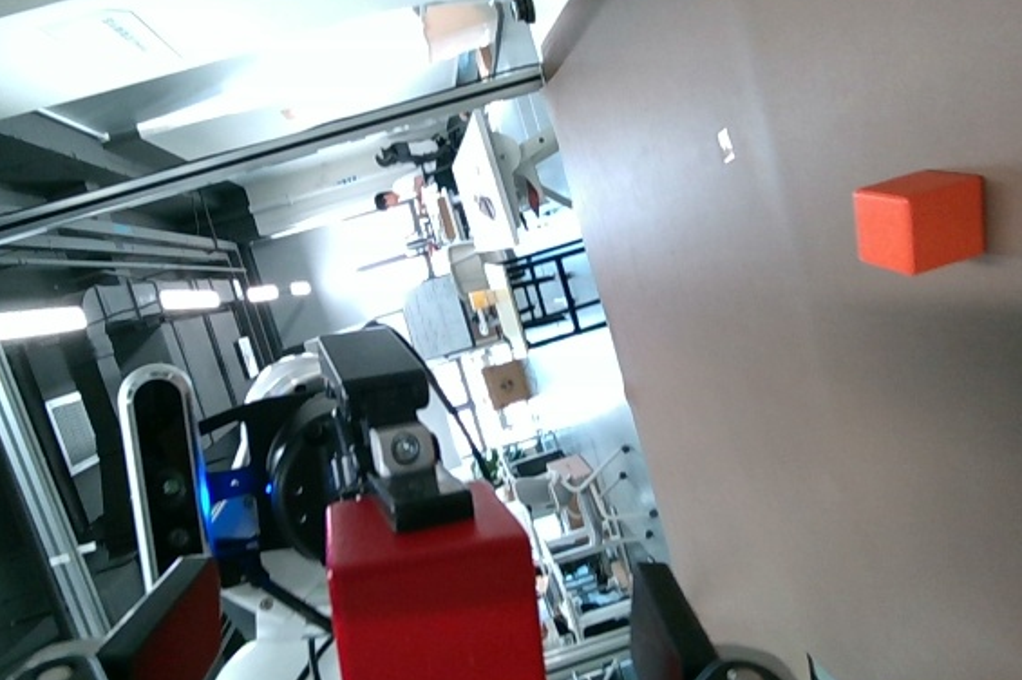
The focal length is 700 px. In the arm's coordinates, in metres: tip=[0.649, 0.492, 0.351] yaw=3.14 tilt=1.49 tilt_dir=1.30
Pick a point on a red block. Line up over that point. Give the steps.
Red block: at (435, 619)
Spot straight below the gripper: (451, 571)
Offset right in the image ~ 0.009 m (as if seen from straight overhead; perspective puts the point's pixel left of the landing spot)
Offset up in the image ~ 0.002 m
Image right, in the arm's axes = (cos(yaw), sin(yaw)) = (cos(3.14), sin(3.14)) = (-1.000, 0.002)
Image up, in the arm's axes = (-sin(yaw), cos(yaw)) = (-0.002, -1.000)
Move = offset right * image right + offset up * image up = 0.009 * (-1.000, 0.002) + 0.002 * (-0.002, -1.000) = (-0.009, -0.002) m
Target = tip + move = (0.649, 0.492) + (-0.009, -0.002) = (0.640, 0.490) m
Length of the move = sqrt((-0.009)**2 + (-0.002)**2) = 0.009 m
Lined up to begin with (within 0.02 m)? 0.009 < 0.02, so yes
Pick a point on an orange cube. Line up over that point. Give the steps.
Orange cube: at (921, 219)
Spot straight below the gripper: (451, 571)
Offset right in the image ~ -0.070 m (as if seen from straight overhead; perspective puts the point's pixel right of the landing spot)
Offset up in the image ~ -0.217 m (as if seen from straight overhead; perspective puts the point's pixel above the landing spot)
Image right, in the arm's axes = (cos(yaw), sin(yaw)) = (cos(3.14), sin(3.14)) = (-1.000, 0.002)
Image up, in the arm's axes = (-sin(yaw), cos(yaw)) = (-0.002, -1.000)
Move = offset right * image right + offset up * image up = -0.070 * (-1.000, 0.002) + (-0.217) * (-0.002, -1.000) = (0.070, 0.217) m
Target = tip + move = (0.649, 0.492) + (0.070, 0.217) = (0.719, 0.709) m
Length of the move = sqrt(0.070**2 + 0.217**2) = 0.228 m
Lined up to begin with (within 0.02 m)? 0.228 >= 0.02, so no
